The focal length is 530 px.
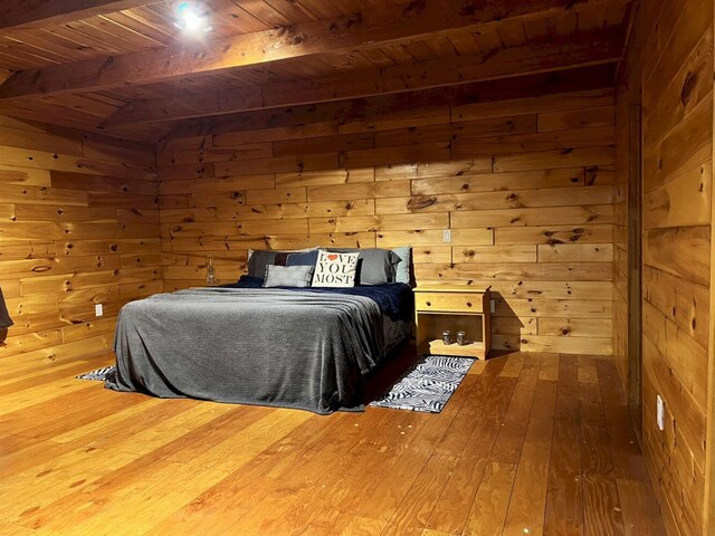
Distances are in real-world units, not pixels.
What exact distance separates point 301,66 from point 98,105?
1924mm

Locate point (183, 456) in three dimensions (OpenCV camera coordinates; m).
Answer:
(-0.84, 0.91, 2.56)

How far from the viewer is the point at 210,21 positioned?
3.08 meters

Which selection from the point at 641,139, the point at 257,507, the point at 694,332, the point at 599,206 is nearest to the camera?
the point at 694,332

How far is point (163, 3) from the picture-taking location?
2.84 m

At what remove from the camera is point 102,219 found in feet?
16.4

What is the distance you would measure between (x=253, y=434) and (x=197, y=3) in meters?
2.33

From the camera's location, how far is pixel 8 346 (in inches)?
163

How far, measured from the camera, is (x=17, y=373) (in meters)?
4.16

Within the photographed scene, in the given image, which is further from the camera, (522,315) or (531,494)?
(522,315)

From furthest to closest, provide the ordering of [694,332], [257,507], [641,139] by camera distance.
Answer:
[641,139], [257,507], [694,332]

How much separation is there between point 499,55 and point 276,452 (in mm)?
3028

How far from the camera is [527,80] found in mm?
4324

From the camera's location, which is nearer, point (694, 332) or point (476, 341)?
point (694, 332)

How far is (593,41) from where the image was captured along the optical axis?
3426mm

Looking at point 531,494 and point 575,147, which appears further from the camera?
point 575,147

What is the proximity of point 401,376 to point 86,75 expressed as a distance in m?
3.08

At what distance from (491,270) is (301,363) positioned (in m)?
2.11

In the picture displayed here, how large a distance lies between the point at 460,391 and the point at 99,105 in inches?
152

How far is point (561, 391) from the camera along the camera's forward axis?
11.2ft

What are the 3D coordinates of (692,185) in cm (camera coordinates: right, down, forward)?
(94, -23, 148)

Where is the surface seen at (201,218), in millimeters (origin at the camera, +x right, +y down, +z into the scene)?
(-1634, -521, 5539)

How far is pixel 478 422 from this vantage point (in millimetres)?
2902
